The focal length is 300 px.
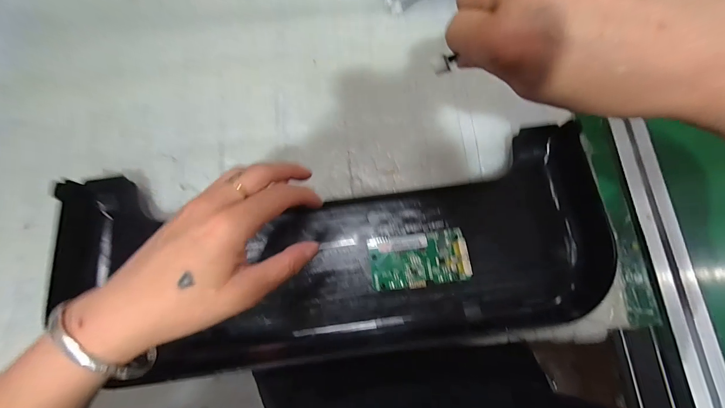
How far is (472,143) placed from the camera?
0.34m

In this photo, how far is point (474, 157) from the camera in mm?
334

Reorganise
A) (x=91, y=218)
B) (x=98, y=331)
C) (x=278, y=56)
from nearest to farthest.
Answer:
(x=98, y=331) < (x=91, y=218) < (x=278, y=56)

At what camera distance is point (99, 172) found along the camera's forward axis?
323 millimetres

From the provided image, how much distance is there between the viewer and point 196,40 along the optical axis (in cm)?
37.9

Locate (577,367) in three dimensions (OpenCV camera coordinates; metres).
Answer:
(0.585, 0.444, 0.829)

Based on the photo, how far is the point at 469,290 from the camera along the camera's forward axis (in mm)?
294

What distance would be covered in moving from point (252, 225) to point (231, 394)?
1.12 metres

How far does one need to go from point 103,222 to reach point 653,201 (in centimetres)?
57.4

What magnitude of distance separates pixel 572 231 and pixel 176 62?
1.567 ft

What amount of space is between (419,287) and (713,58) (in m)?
0.24

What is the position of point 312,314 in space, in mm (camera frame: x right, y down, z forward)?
(-48, 106, 291)

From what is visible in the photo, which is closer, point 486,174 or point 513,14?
point 513,14

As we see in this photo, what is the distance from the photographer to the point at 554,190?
0.31m

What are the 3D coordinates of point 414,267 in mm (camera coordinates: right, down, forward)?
(50, 61, 295)

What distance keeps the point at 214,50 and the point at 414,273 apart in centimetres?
35.2

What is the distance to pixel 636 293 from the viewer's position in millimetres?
305

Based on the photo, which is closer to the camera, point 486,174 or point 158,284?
point 158,284

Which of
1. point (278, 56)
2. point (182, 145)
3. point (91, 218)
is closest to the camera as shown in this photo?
point (91, 218)

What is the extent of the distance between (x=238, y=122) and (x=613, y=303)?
17.12 inches

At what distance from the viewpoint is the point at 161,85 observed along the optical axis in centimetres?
35.5

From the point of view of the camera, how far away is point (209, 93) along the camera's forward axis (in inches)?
13.81

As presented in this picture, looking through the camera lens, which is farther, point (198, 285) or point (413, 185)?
point (413, 185)
